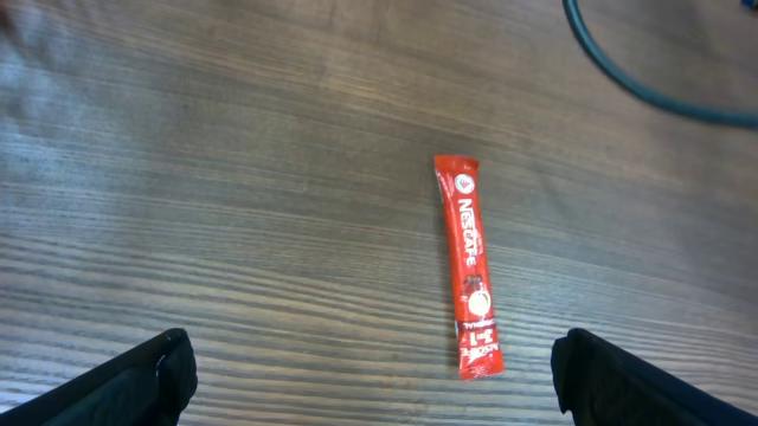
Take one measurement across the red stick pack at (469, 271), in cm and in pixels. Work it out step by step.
True size ≈ 15.4 cm
Edges: (456, 156), (482, 375)
Apparent size = √((482 - 456)² + (375 - 156)²) = 221 px
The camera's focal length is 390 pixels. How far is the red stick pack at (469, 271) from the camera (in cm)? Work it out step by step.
Distance = focal length × true size / apparent size = 390 × 15.4 / 221 = 27.2 cm
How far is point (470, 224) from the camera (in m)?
0.27
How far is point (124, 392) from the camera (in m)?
0.07
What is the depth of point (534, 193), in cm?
30.3
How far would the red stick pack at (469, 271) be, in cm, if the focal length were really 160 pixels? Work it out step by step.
Distance = focal length × true size / apparent size = 160 × 15.4 / 221 = 11.1 cm
